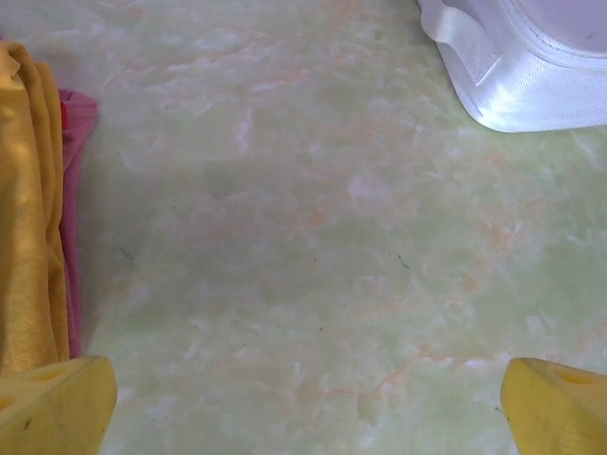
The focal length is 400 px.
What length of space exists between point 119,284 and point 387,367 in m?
0.181

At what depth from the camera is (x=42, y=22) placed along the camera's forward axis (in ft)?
1.040

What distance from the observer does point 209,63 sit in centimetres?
33.0

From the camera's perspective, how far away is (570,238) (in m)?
0.324

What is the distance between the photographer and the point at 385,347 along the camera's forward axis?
265mm

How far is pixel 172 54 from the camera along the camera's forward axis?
32.7 cm

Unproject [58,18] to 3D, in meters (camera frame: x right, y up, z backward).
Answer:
(-0.200, 0.170, -0.321)

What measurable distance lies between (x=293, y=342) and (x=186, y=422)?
77 mm

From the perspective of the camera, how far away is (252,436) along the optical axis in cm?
23.2

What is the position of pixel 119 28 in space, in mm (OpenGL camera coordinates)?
(-153, 165, -328)

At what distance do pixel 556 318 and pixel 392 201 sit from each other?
150 millimetres

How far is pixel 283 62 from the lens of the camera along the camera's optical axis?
0.343m

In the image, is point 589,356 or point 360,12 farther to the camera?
point 360,12

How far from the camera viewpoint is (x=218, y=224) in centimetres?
27.8

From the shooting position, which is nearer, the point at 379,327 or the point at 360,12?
the point at 379,327

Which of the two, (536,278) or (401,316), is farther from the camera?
(536,278)

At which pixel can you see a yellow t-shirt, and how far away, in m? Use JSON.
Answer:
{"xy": [14, 210], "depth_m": 0.199}

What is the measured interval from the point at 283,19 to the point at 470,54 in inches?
6.58
